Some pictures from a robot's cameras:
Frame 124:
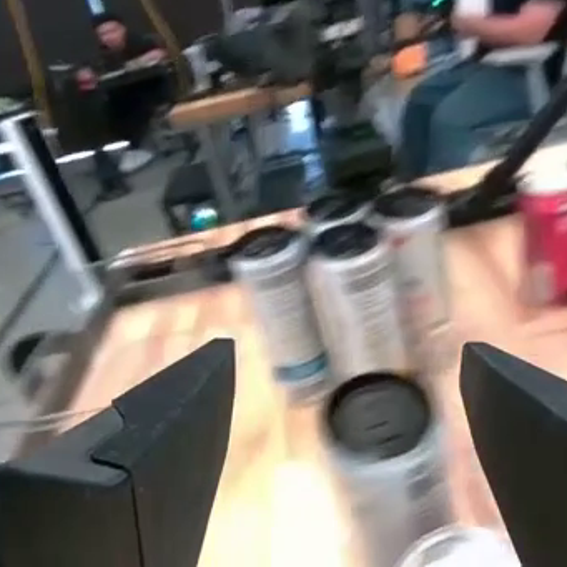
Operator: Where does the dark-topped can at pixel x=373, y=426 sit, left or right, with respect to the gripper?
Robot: Right!
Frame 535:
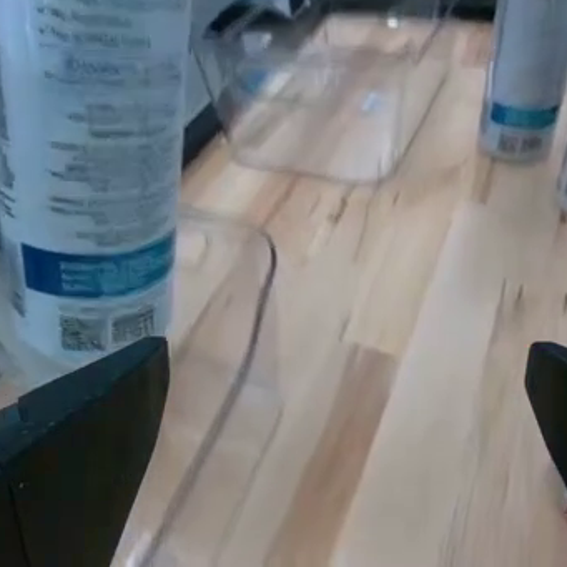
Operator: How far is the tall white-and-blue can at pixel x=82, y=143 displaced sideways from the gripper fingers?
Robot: Best guess: 74 mm left.
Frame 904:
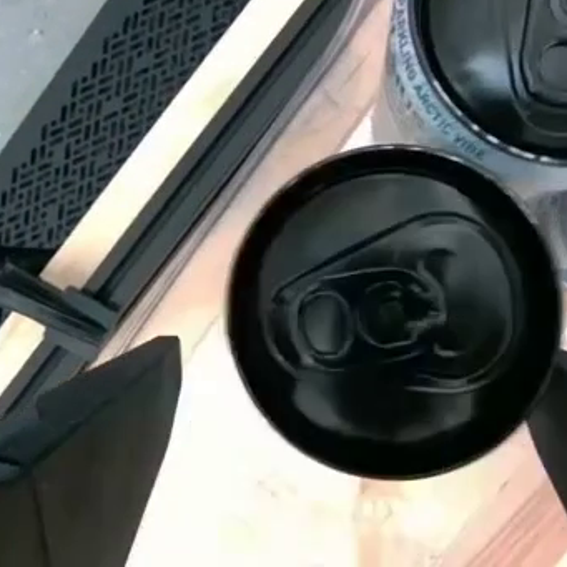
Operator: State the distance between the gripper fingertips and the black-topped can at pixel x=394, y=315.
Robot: Something like 26 mm.
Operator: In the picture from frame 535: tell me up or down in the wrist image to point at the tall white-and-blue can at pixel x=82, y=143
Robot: I'd say up.
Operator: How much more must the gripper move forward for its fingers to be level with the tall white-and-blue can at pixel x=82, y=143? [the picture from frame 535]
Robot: 61 mm in the pointing direction.
